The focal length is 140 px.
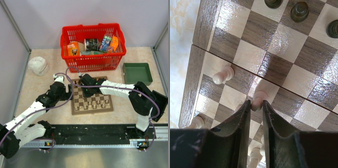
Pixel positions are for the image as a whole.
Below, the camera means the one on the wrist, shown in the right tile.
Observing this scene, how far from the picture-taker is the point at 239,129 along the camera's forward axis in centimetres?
7.6

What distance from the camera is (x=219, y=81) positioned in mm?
139

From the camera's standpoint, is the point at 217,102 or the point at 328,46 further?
the point at 217,102

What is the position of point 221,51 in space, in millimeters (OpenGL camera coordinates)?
(-36, 37, -157)

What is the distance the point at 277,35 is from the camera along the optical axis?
0.135 meters

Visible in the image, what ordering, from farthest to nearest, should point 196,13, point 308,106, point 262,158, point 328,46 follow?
point 262,158
point 196,13
point 308,106
point 328,46

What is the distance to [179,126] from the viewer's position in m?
0.222

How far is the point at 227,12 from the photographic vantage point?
141mm

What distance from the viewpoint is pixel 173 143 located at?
0.032 metres

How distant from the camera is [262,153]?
0.177 m

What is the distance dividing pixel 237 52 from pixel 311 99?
0.096 metres

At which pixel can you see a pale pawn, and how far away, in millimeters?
(260, 97), 155 millimeters

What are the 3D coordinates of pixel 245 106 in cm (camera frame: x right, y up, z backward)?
(-0.7, -1.9, -12.1)

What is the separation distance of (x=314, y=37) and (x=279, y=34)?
0.033 m

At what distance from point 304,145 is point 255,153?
0.578 feet

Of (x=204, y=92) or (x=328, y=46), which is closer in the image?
(x=328, y=46)

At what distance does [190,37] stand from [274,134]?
18.1 cm

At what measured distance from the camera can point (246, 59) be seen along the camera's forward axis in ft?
0.499
